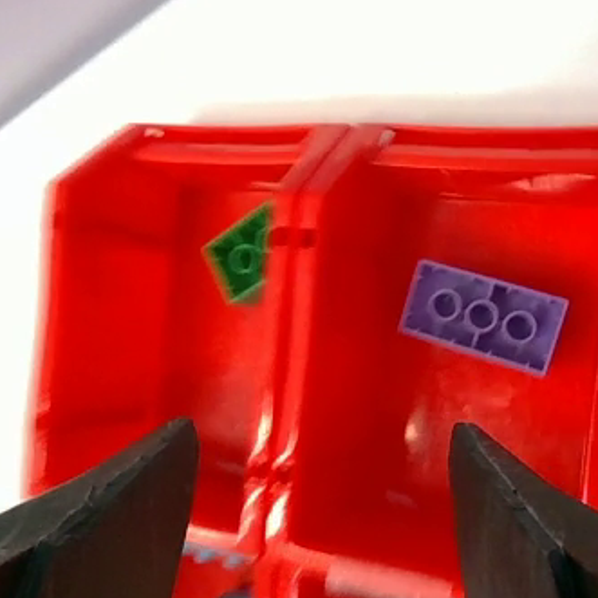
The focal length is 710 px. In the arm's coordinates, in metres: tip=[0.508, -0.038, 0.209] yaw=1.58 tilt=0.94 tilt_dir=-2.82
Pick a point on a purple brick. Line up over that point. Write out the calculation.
Purple brick: at (483, 315)
Where the gripper would land: (493, 395)
Error right in the image ≈ 0.000 m
Error up in the image ≈ 0.034 m
Image right, in the arm's axes = (cos(yaw), sin(yaw)) = (cos(1.58), sin(1.58)) = (-0.009, 1.000)
Image up, in the arm's axes = (-sin(yaw), cos(yaw)) = (-1.000, -0.009)
Move = error right × image right + error up × image up = 0.000 × (-0.009, 1.000) + 0.034 × (-1.000, -0.009) = (-0.034, 0.000) m
Goal = tip + move = (0.508, -0.038) + (-0.034, 0.000) = (0.474, -0.038) m
Length of the move = √((-0.034)² + 0.000²) = 0.034 m
Lined up already (within 0.02 m)? 0.034 ≥ 0.02, so no
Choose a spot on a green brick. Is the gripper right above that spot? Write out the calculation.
Green brick: at (237, 255)
Where the gripper would land: (493, 395)
Error right in the image ≈ -0.111 m
Error up in the image ≈ 0.063 m
Image right, in the arm's axes = (cos(yaw), sin(yaw)) = (cos(1.58), sin(1.58)) = (-0.009, 1.000)
Image up, in the arm's axes = (-sin(yaw), cos(yaw)) = (-1.000, -0.009)
Move = error right × image right + error up × image up = -0.111 × (-0.009, 1.000) + 0.063 × (-1.000, -0.009) = (-0.062, -0.112) m
Goal = tip + move = (0.508, -0.038) + (-0.062, -0.112) = (0.446, -0.150) m
Length of the move = √((-0.062)² + (-0.112)²) = 0.128 m
Lined up (within 0.02 m)? 0.128 ≥ 0.02, so no
